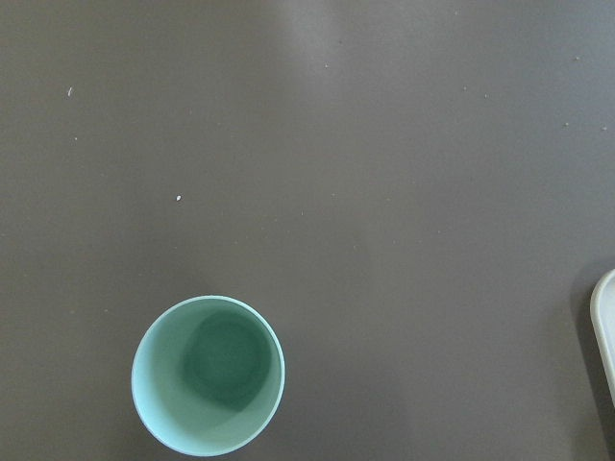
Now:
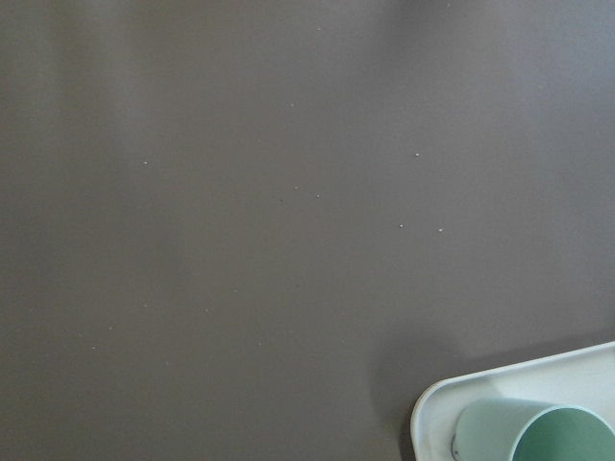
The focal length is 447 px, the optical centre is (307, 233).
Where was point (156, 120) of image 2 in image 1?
[333, 28]
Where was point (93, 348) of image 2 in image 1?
[291, 230]
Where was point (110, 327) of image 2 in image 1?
[305, 213]
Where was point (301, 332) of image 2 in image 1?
[479, 221]
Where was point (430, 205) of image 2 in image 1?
[593, 105]
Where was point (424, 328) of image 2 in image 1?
[596, 221]
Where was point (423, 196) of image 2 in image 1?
[586, 97]
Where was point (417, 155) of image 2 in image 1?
[578, 58]
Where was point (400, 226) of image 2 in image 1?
[566, 125]
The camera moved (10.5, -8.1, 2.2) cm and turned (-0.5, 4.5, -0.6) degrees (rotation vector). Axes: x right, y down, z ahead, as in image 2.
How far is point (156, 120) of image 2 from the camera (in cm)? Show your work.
Same point in image 1: (333, 28)
Lens distortion: small
Without the rotation = (333, 28) rotated by (0.5, -4.5, 0.6) degrees = (300, 24)
Disparity in x = 300 - 156 = 144 px
Pixels from centre = 300 - 307 = -7 px
Depth = (focal length * move right - pixels from centre * move ahead) / disparity = (447 * 10.5 - (-7) * 2.2) / 144 = (4693.5 - (-15.4)) / 144 = 4708.9 / 144 = 32.7 cm
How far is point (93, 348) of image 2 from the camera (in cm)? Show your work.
Same point in image 1: (291, 230)
Lens distortion: small
Without the rotation = (291, 230) rotated by (0.5, -4.5, 0.6) degrees = (256, 226)
Disparity in x = 256 - 93 = 163 px
Pixels from centre = 256 - 307 = -51 px
Depth = (focal length * move right - pixels from centre * move ahead) / disparity = (447 * 10.5 - (-51) * 2.2) / 163 = (4693.5 - (-112.2)) / 163 = 4805.7 / 163 = 29.5 cm
